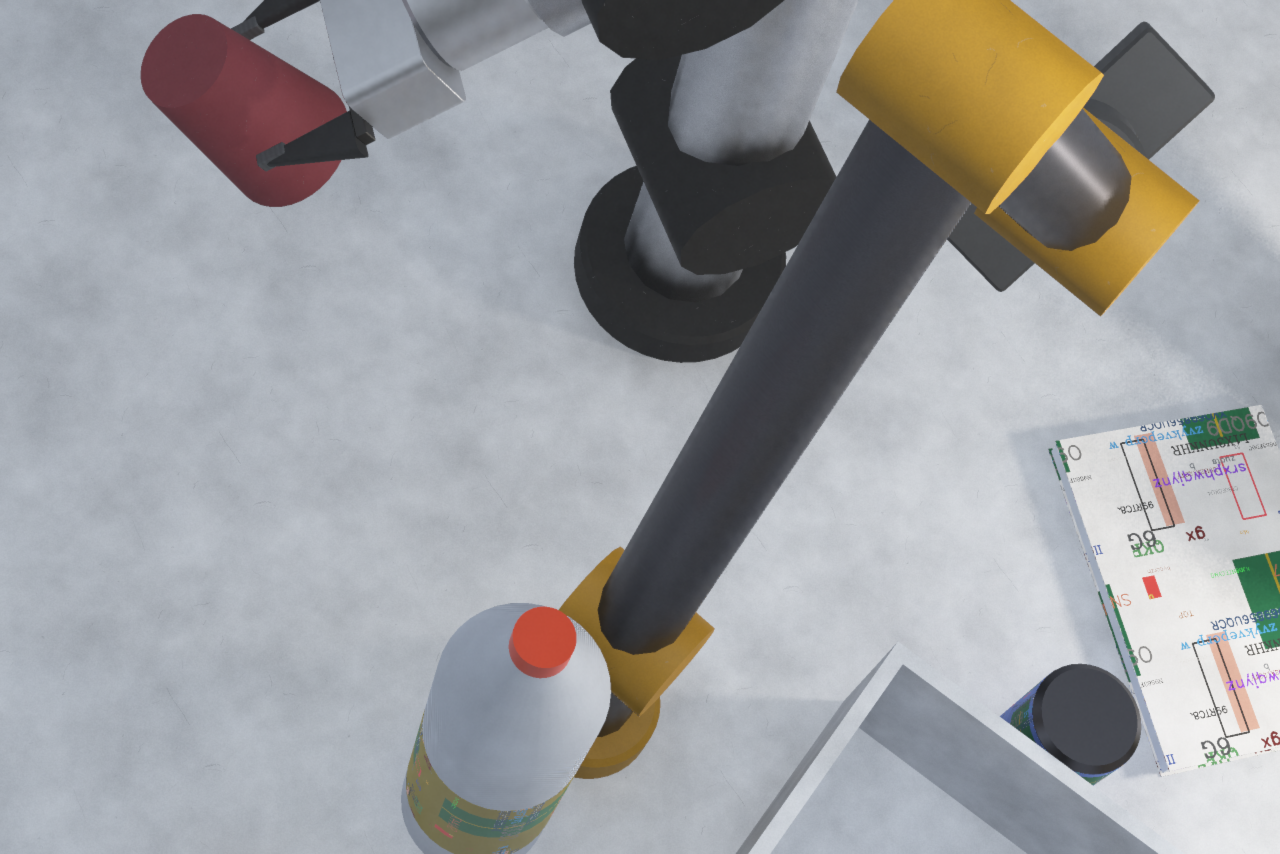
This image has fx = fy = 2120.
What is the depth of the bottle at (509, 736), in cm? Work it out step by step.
Actual size ≈ 8.5 cm
Edges: (424, 711), (583, 758)
Size in the image = √((583 − 424)² + (758 − 711)²) = 166 px
Distance from the camera = focal length × actual size ÷ size in the image = 2120 × 8.5 ÷ 166 = 108.6 cm
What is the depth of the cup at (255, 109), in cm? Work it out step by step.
Actual size ≈ 10.8 cm
Edges: (169, 23), (326, 180)
Size in the image = √((326 − 169)² + (180 − 23)²) = 222 px
Distance from the camera = focal length × actual size ÷ size in the image = 2120 × 10.8 ÷ 222 = 103.1 cm
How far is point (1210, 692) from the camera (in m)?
1.360
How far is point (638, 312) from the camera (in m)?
1.375
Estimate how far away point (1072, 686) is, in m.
1.227
